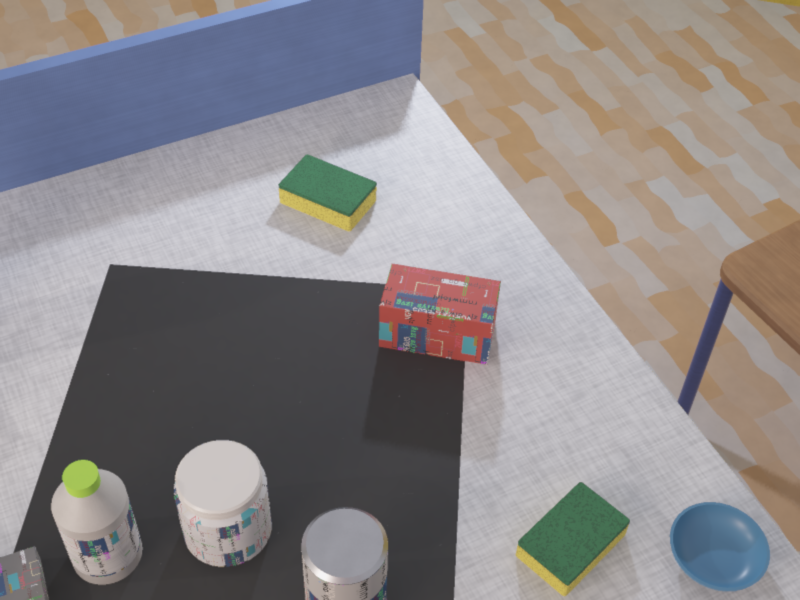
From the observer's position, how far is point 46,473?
1.128 metres

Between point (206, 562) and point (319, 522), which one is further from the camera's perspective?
point (206, 562)

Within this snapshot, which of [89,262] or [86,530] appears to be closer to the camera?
[86,530]

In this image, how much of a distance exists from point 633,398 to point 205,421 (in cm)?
45.4

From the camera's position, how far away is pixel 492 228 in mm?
1372

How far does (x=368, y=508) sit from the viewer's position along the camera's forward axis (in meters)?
1.110

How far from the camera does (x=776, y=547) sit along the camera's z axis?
3.586 feet

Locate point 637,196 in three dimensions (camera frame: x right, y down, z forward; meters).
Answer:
(0.551, -0.240, 2.617)

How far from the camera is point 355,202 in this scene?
135.0 centimetres

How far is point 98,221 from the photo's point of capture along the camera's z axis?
1363 millimetres

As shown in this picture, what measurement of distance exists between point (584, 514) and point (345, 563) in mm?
259

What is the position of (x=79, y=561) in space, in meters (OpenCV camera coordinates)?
(-0.290, 0.237, 1.023)

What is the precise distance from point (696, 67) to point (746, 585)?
2.145m

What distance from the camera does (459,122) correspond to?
2.777 meters

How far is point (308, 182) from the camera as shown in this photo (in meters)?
1.371

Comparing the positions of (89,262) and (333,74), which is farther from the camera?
(333,74)

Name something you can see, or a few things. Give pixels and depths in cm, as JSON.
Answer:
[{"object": "bowl", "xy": [719, 546], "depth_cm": 108.8}]

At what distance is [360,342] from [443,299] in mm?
113
